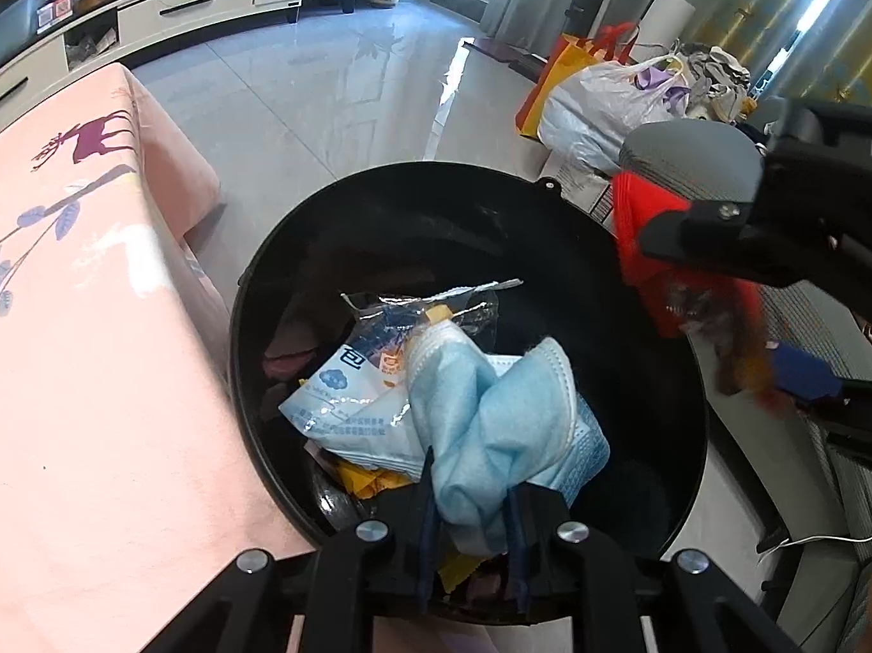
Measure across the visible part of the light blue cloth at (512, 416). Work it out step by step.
Real span ≈ 4.1 cm
Opposite edges: (434, 454), (574, 388)
Span in pixels = √((574 - 434)² + (454 - 388)²) = 155 px
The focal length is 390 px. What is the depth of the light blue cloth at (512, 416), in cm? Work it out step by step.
Distance from the camera = focal length × real span / span in pixels = 390 × 4.1 / 155 = 10.3 cm
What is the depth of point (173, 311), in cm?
12.5
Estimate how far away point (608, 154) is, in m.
0.737
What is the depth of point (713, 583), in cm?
5.6
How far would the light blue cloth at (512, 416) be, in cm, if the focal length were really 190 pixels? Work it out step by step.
Distance from the camera = focal length × real span / span in pixels = 190 × 4.1 / 155 = 5.0 cm
